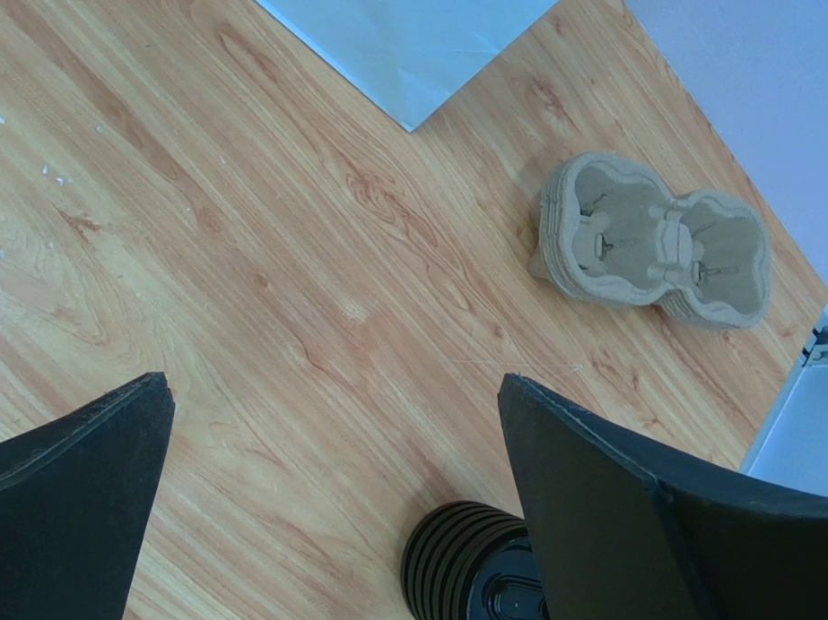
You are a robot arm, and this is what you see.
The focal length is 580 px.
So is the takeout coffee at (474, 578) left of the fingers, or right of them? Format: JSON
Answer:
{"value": "right"}
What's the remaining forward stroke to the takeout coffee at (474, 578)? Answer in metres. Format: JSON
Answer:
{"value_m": 0.008}
